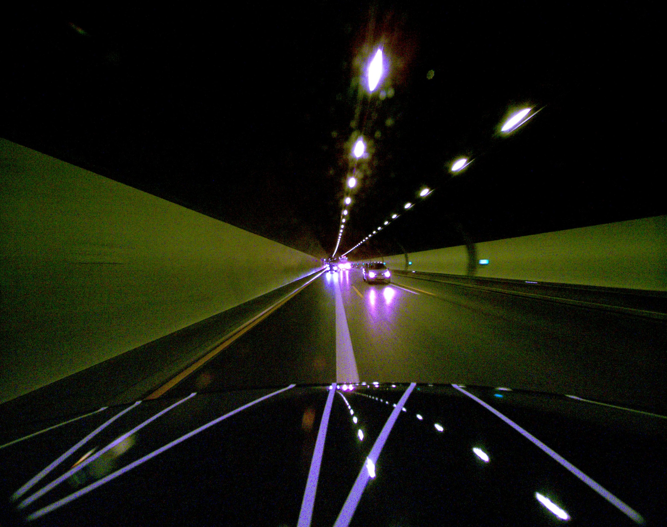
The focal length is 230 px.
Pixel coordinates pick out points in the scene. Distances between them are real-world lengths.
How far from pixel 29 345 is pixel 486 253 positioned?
78.5ft

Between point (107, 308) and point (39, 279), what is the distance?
1.02 metres

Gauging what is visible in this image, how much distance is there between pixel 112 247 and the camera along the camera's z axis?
4.18 m

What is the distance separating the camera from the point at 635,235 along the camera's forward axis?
9.96m

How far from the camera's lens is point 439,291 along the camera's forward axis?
12.0 meters

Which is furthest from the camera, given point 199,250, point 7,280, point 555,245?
point 555,245

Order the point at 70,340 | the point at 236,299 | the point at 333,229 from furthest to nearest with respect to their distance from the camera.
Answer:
the point at 333,229 → the point at 236,299 → the point at 70,340

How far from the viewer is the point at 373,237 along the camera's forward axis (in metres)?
52.5

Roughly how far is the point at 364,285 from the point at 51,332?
14613mm

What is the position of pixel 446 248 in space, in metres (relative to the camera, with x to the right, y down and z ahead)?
(12.74, -1.97, 26.64)

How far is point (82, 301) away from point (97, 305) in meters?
0.26

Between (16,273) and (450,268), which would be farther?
(450,268)

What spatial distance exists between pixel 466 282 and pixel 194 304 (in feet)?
43.1

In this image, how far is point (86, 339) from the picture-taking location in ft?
11.7

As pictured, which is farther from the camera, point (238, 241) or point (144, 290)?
point (238, 241)

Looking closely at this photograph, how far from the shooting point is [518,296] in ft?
31.1

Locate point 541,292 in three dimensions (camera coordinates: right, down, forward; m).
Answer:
(7.42, 0.94, 8.40)

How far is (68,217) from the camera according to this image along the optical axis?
11.3 feet

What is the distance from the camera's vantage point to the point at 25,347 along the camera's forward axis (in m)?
2.89

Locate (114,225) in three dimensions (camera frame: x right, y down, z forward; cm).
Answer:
(-392, -73, 417)

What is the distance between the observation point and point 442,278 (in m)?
16.2

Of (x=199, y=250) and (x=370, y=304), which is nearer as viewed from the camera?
(x=199, y=250)

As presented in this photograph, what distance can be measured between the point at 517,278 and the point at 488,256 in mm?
3967
